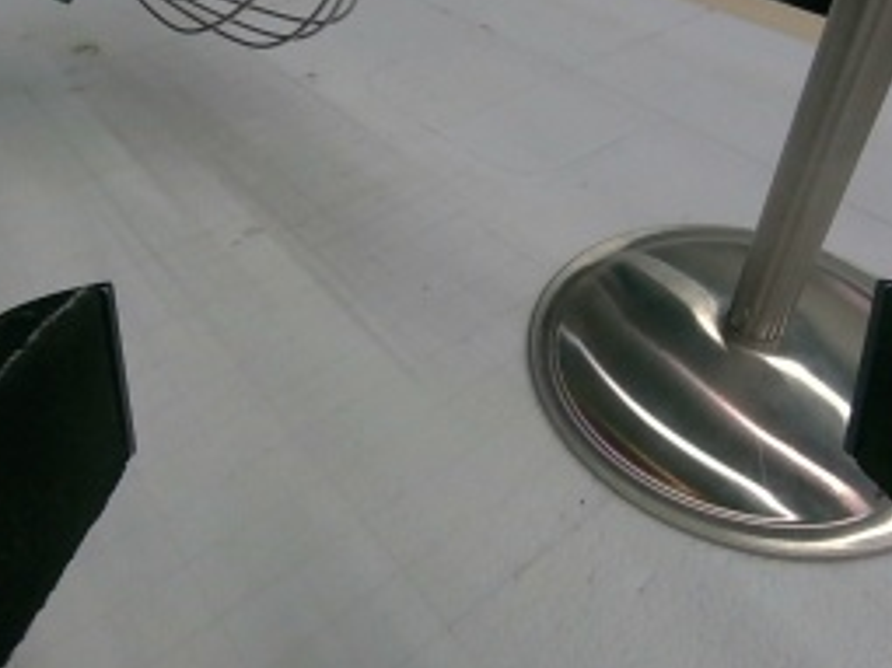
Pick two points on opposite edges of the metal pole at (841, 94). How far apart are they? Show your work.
Real span ~ 1.8 cm
Edges: (807, 81), (875, 108)
Span in pixels = sqrt((875 - 807)**2 + (108 - 81)**2) = 73 px
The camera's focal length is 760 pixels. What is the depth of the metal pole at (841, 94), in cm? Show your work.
Distance from the camera = focal length * real span / span in pixels = 760 * 1.8 / 73 = 18.7 cm
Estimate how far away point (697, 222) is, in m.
0.318
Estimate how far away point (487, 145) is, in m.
0.373
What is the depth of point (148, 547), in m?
0.218
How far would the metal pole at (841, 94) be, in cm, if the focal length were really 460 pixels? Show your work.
Distance from the camera = focal length * real span / span in pixels = 460 * 1.8 / 73 = 11.3 cm
